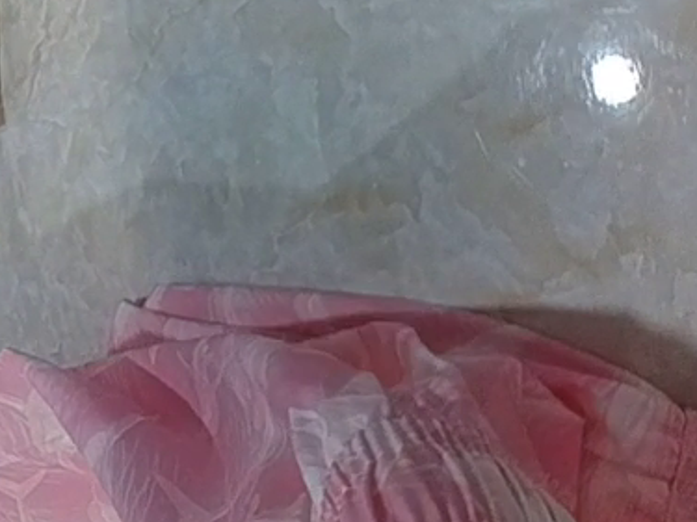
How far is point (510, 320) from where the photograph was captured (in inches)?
9.94

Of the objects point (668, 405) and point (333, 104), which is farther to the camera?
point (333, 104)

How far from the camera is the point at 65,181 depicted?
1.333 feet

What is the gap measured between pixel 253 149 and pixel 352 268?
0.08 meters

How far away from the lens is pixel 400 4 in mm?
253

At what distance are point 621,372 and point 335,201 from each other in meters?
0.14

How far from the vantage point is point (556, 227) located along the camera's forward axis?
0.772ft

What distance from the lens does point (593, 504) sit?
7.57 inches

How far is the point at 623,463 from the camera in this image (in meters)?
0.20

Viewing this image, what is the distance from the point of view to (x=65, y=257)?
422 millimetres

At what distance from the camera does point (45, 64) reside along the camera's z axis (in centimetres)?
40.1

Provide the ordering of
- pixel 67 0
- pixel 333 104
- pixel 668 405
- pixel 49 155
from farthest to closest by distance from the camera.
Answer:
pixel 49 155 → pixel 67 0 → pixel 333 104 → pixel 668 405

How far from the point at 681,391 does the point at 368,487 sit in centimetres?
17.3

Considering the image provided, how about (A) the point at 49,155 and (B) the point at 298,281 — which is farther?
(A) the point at 49,155

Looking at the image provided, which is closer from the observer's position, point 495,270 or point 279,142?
point 495,270

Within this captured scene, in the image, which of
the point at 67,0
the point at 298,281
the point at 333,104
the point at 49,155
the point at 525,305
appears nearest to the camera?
the point at 525,305

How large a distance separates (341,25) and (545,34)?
9.3cm

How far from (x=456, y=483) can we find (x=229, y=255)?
251 millimetres

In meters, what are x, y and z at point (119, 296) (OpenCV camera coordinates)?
(-0.148, 0.022, 0.393)

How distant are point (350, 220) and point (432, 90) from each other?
0.229ft

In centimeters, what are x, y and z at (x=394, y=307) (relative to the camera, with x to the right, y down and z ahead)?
(2.0, 2.0, 27.6)

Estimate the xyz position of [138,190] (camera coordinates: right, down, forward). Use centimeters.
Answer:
(-12.5, -4.2, 36.4)

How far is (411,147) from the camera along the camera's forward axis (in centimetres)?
26.3
